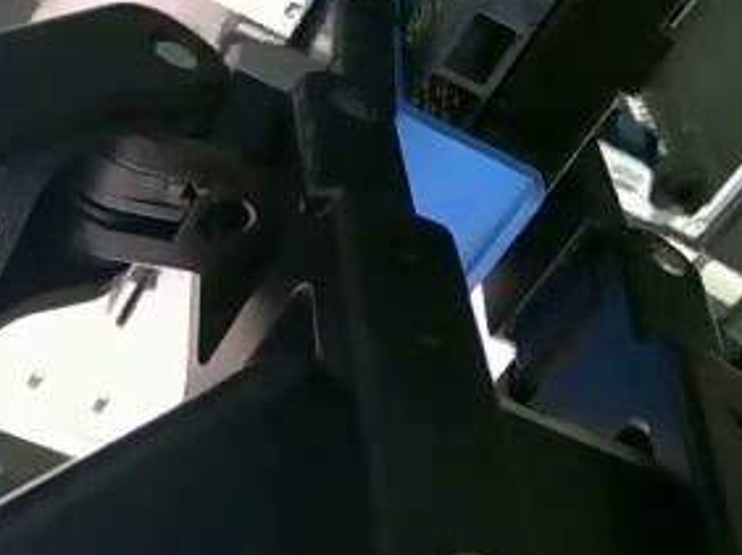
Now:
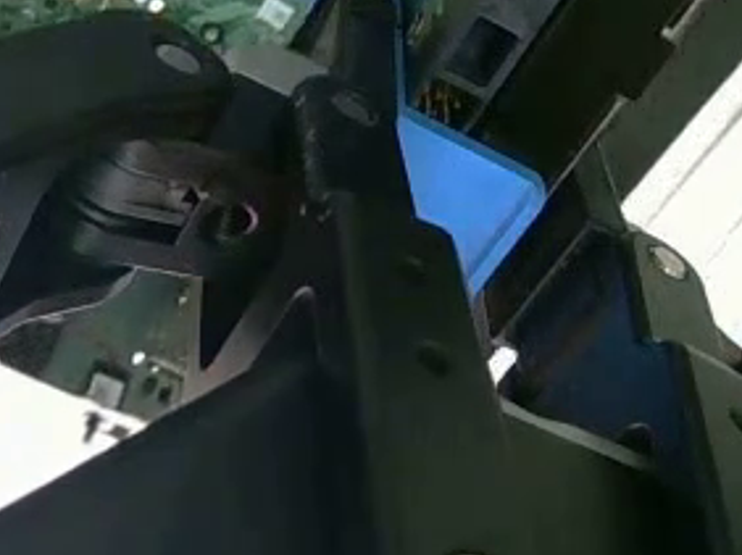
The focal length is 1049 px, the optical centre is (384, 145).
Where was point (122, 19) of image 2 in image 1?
on the gripper
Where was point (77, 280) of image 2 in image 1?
on the gripper
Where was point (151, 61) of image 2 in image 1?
on the gripper
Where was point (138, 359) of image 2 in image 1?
hidden
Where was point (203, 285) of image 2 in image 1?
on the gripper
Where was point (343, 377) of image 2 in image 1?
on the gripper
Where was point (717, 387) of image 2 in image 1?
on the gripper
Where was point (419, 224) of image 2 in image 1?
on the gripper
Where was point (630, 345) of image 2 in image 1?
on the gripper
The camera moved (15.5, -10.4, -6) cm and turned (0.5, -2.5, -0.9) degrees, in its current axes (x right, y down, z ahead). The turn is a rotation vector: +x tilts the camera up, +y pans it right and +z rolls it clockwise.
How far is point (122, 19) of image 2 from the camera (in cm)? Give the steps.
Match in image 1: it moves with the camera, so can't triangulate
Depth by eye ~ 10.9 cm
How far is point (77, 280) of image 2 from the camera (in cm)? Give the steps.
Match in image 1: it moves with the camera, so can't triangulate
Depth by eye ~ 10.4 cm
